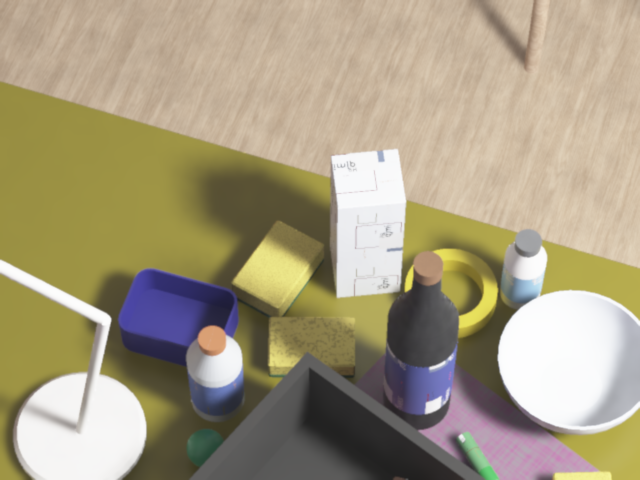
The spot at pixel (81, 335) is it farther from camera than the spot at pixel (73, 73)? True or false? false
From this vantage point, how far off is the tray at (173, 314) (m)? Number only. 2.34
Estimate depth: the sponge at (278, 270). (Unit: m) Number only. 2.33
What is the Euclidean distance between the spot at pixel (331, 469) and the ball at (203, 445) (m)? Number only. 0.15
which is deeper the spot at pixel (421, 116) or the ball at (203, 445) spot at pixel (421, 116)
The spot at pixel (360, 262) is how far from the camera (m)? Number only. 2.29
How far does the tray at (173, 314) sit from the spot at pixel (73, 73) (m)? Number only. 1.43
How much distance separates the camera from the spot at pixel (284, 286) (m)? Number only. 2.32
